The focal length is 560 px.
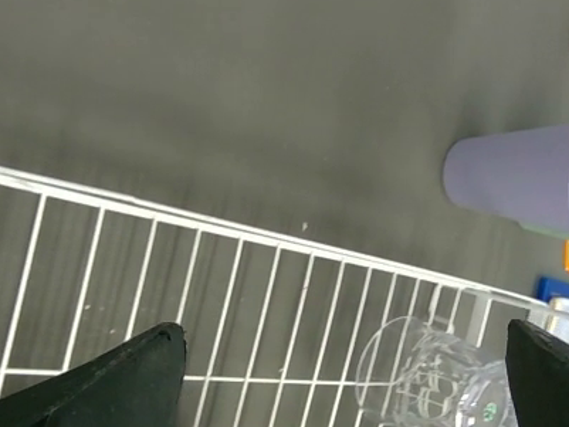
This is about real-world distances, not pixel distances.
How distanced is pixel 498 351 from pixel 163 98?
42.2 cm

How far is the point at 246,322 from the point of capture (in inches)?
14.96

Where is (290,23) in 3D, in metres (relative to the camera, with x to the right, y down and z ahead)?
(0.005, -0.125, 0.380)

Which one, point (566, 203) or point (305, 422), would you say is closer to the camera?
point (566, 203)

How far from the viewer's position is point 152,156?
0.336 meters

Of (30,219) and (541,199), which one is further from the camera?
(541,199)

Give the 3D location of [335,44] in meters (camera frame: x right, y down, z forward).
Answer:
(0.037, -0.119, 0.402)

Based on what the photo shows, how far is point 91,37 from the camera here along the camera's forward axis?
312 mm

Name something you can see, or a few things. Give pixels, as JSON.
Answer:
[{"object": "glasses", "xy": [439, 383]}]

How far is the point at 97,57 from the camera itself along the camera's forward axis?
31.5 cm

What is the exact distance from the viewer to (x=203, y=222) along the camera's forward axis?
311 millimetres

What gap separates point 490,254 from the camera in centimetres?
53.1

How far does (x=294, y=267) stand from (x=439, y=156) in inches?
6.77

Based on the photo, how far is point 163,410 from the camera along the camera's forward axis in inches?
5.30

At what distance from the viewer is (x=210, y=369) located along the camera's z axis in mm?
365

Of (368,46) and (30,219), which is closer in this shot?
(30,219)

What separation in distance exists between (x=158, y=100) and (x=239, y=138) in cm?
5.6

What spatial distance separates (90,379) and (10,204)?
0.724ft
